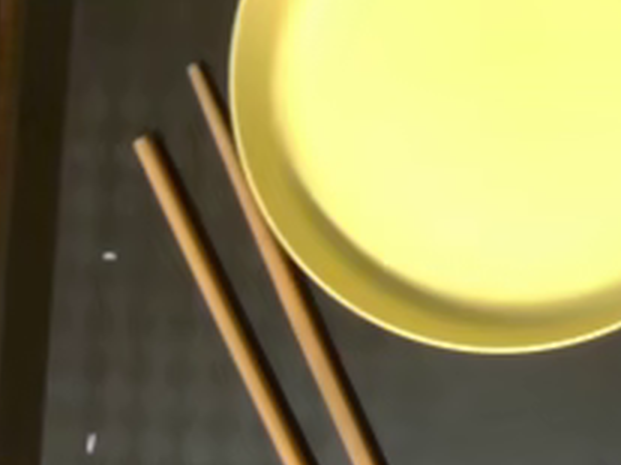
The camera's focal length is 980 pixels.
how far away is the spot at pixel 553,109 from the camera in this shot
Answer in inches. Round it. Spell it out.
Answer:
twelve inches
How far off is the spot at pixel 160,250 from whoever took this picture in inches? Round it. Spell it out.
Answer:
fourteen inches
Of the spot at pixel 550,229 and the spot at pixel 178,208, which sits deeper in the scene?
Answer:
the spot at pixel 178,208
